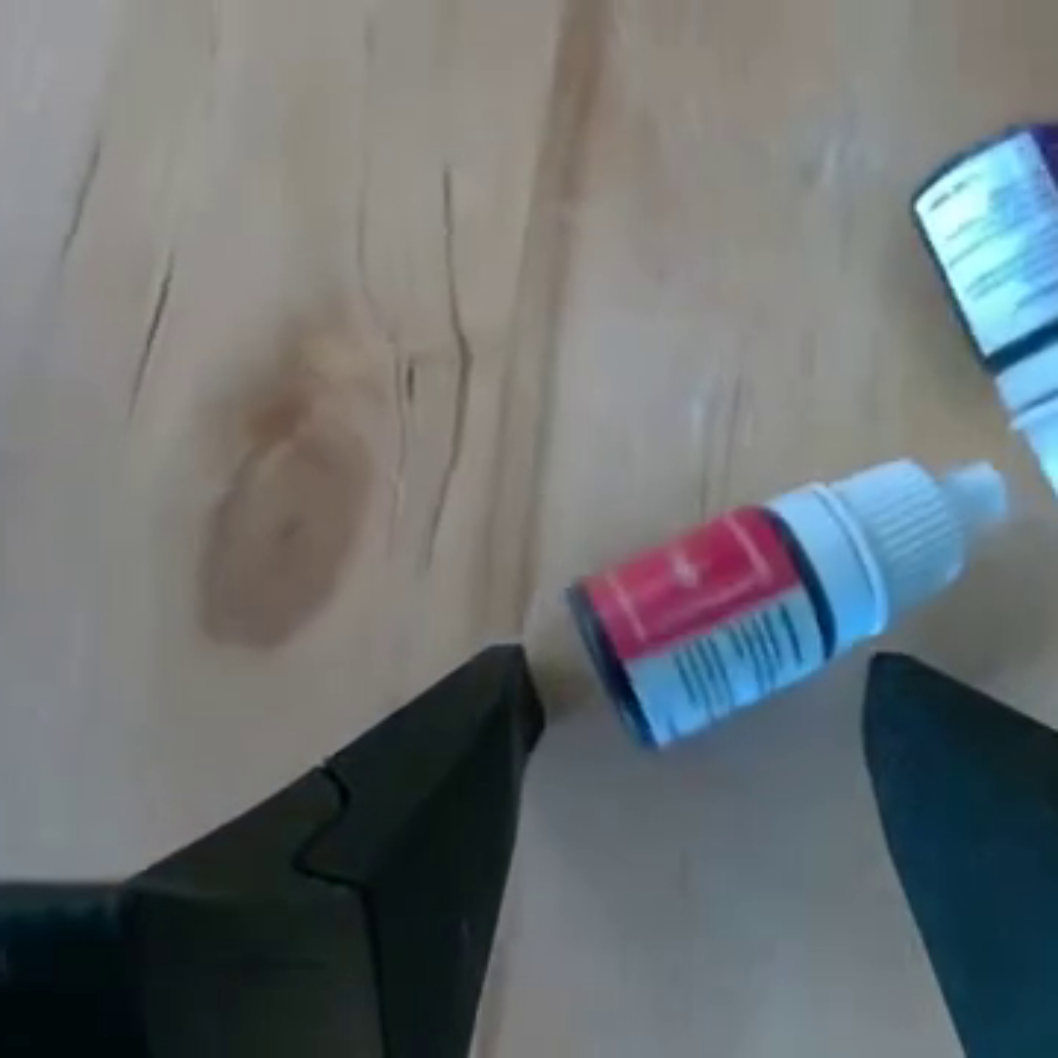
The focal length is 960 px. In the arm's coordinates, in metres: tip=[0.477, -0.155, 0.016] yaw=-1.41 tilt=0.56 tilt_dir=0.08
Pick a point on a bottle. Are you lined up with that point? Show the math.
Bottle: pixel (718, 618)
Spot straight below the gripper: (711, 703)
Offset right in the image ~ -0.002 m
Offset up in the image ~ 0.006 m
Image right, in the arm's axes = (cos(yaw), sin(yaw)) = (cos(-1.41), sin(-1.41)) = (0.160, -0.987)
Image up, in the arm's axes = (-sin(yaw), cos(yaw)) = (0.987, 0.160)
Move = offset right * image right + offset up * image up = -0.002 * (0.160, -0.987) + 0.006 * (0.987, 0.160) = (0.006, 0.003) m
New position = tip + move = (0.477, -0.155) + (0.006, 0.003) = (0.483, -0.152) m
Distance to move = sqrt(0.006**2 + 0.003**2) = 0.007 m
Lined up (within 0.02 m)? 0.007 < 0.02, so yes
